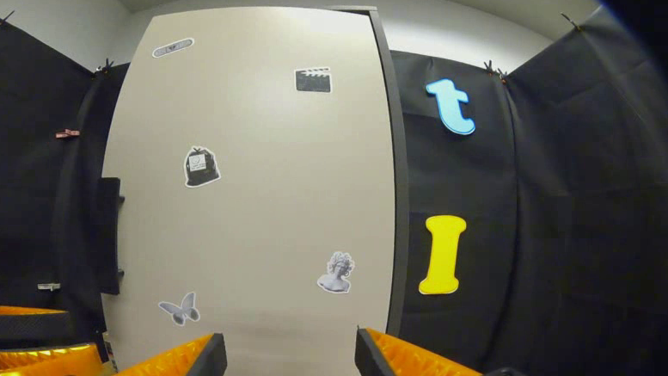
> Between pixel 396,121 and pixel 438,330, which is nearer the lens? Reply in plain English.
I'd say pixel 396,121.
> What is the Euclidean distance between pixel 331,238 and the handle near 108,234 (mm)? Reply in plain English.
Estimated: 260 millimetres.
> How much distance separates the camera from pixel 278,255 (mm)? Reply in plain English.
It's about 266 millimetres away.
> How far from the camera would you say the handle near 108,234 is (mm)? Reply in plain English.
The depth is 237 millimetres.
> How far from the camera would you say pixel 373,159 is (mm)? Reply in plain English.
It's about 285 millimetres away.
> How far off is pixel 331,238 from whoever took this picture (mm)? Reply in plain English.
270 millimetres, roughly.
